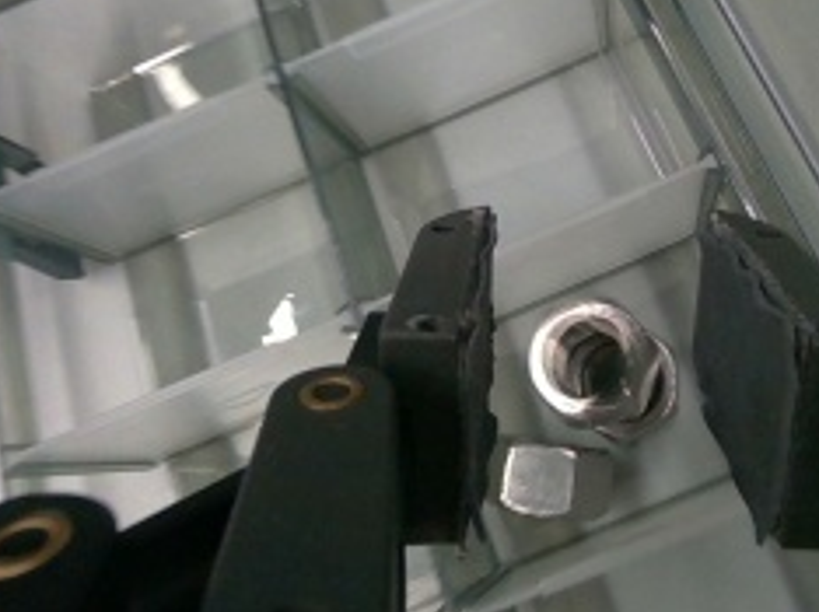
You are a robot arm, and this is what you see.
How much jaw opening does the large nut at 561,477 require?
1.2 centimetres
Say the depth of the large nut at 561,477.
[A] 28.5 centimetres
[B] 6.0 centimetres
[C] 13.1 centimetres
[C] 13.1 centimetres
